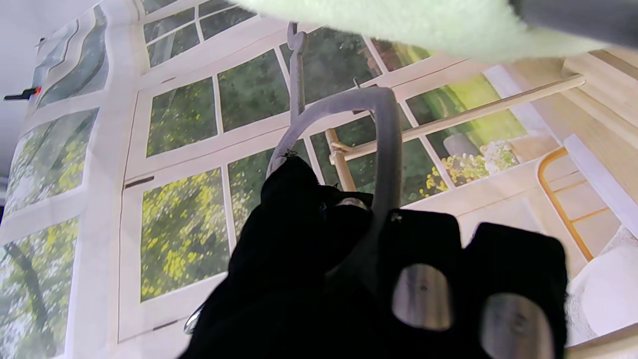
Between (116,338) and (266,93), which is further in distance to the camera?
(266,93)

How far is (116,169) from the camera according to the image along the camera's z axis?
0.616m

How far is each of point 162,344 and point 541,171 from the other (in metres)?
0.710

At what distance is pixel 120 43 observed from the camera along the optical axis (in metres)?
0.831

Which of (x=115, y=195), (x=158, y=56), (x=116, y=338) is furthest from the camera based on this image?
(x=158, y=56)

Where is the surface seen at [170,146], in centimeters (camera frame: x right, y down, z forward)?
(-36.0, -7.9, 62.6)

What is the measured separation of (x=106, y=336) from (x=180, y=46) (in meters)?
0.732

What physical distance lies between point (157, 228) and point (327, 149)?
370 millimetres

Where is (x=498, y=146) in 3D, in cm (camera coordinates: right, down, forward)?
(32.3, -6.4, 51.0)

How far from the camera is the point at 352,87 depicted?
0.605 metres

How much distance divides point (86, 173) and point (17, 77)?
93.5 cm

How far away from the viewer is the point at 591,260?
42.0 centimetres

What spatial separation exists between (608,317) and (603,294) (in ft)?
0.106

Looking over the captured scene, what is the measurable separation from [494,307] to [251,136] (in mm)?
587

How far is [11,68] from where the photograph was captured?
3.444 feet

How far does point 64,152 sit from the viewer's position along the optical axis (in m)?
0.659

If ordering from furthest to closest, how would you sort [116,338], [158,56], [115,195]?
[158,56] > [115,195] > [116,338]

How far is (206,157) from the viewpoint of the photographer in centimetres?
59.8

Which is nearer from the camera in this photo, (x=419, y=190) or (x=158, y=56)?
(x=419, y=190)

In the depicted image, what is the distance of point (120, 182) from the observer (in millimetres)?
597

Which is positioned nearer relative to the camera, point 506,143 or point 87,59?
point 506,143

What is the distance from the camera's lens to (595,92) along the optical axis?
35.3 cm

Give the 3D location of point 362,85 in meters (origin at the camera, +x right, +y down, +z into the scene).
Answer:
(0.081, -0.211, 0.603)
